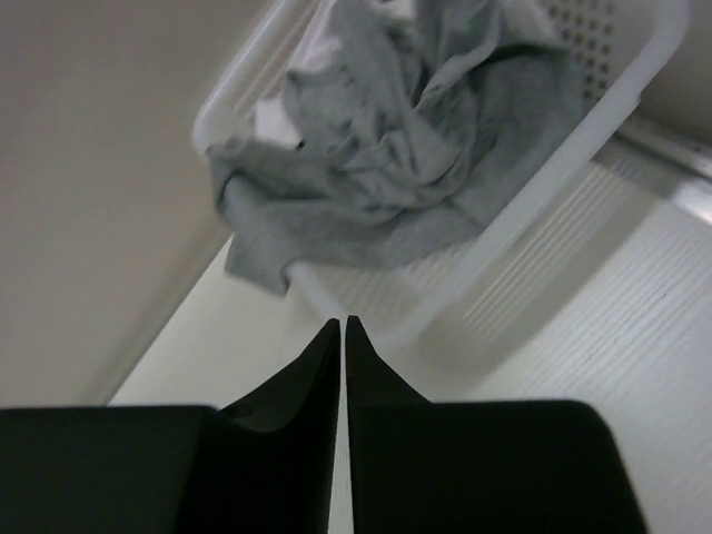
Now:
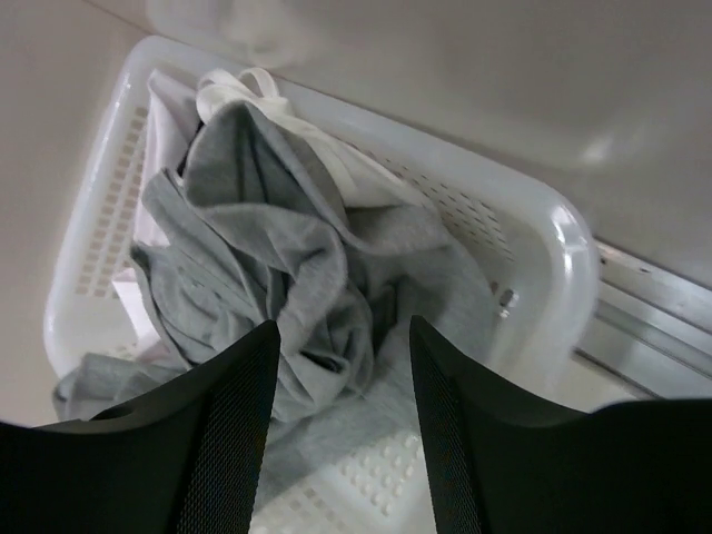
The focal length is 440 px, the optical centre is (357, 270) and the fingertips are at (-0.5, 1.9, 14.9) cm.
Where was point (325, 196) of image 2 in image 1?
out of view
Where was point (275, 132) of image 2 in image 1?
out of view
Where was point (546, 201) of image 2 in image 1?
out of view
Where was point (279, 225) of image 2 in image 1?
[457, 4]
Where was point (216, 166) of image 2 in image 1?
out of view
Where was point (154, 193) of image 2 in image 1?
[343, 3]
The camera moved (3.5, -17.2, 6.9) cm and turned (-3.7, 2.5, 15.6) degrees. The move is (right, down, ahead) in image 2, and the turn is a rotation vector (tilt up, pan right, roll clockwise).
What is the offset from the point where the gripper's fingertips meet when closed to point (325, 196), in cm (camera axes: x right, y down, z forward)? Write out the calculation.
Same point in image 1: out of view, so can't triangulate
Depth by eye ≈ 19.4 cm
Right of the camera = (x - centre x) × depth / focal length = (325 - 357) × 19.4 / 440 = -1.4 cm
Down from the camera = (y - centre y) × depth / focal length = (196 - 270) × 19.4 / 440 = -3.3 cm
Offset = (right, down, depth) - fingertips = (-1.4, -3.3, 19.4) - (-0.5, 1.9, 14.9) = (-0.9, -5.2, 4.5) cm
Would the fingertips close on that exact spot? no
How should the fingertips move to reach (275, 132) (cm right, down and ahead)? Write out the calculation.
Same point in image 1: out of view, so can't triangulate
Depth by eye ≈ 18.6 cm
Right of the camera = (x - centre x) × depth / focal length = (275 - 357) × 18.6 / 440 = -3.5 cm
Down from the camera = (y - centre y) × depth / focal length = (132 - 270) × 18.6 / 440 = -5.8 cm
Offset = (right, down, depth) - fingertips = (-3.5, -5.8, 18.6) - (-0.5, 1.9, 14.9) = (-3.0, -7.7, 3.7) cm
Would the fingertips close on that exact spot? no
